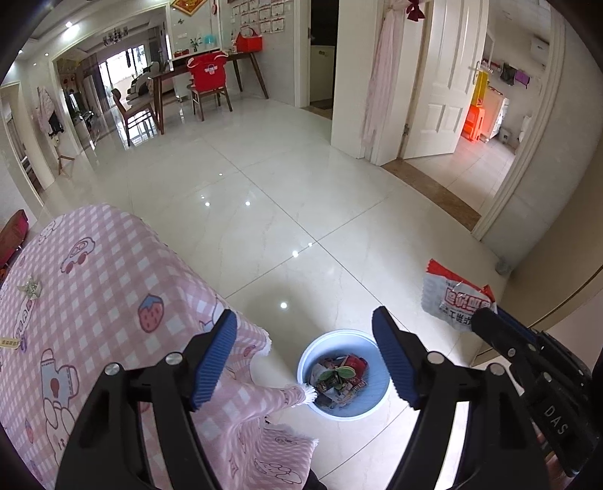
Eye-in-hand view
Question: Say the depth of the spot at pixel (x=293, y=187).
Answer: 136.6 centimetres

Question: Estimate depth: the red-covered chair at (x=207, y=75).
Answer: 173.4 centimetres

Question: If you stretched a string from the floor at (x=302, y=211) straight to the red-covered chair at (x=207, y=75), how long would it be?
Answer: 197.4 centimetres

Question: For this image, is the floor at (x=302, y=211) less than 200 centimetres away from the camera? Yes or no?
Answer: yes

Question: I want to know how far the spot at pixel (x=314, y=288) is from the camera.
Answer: 97.3 centimetres

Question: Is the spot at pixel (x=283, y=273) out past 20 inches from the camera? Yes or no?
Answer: yes

